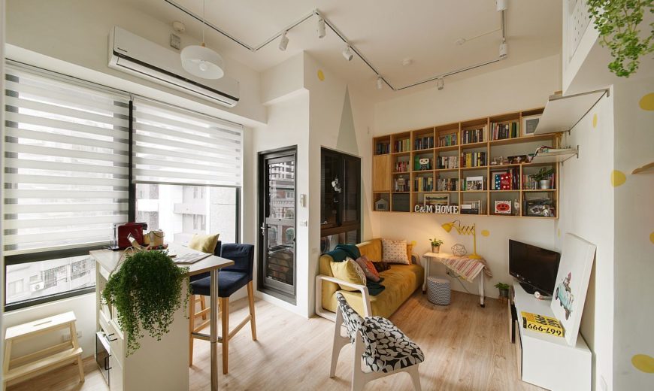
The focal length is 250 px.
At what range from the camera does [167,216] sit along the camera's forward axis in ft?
9.87

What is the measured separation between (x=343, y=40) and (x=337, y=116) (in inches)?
40.2

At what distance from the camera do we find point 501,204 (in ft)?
11.2

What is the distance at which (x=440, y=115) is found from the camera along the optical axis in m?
3.97

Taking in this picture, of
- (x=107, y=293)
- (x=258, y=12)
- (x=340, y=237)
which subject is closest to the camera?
(x=107, y=293)

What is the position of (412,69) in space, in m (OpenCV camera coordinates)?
(1.16, -1.72, 3.45)

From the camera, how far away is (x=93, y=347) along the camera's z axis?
7.77 feet

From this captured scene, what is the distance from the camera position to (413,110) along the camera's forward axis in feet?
13.9

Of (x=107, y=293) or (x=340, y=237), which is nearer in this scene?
(x=107, y=293)

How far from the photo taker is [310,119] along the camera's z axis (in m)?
3.13

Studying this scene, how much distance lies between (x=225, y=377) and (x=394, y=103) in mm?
4407

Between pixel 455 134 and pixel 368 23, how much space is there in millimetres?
2124

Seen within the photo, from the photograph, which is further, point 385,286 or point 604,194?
point 385,286

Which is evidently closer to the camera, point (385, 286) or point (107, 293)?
point (107, 293)

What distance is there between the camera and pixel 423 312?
323 cm

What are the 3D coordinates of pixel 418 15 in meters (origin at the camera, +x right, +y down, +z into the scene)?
(0.89, -1.75, 2.45)

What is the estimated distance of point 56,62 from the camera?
2027 millimetres

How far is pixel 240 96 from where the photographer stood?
325cm

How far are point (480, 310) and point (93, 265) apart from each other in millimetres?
4416

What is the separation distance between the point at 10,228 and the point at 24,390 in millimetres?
1250

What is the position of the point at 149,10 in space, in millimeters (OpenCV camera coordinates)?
(-1679, -1750, 2396)

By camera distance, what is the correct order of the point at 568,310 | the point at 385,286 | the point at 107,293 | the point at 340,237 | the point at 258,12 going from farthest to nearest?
the point at 340,237
the point at 385,286
the point at 258,12
the point at 568,310
the point at 107,293

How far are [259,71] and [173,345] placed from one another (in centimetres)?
329
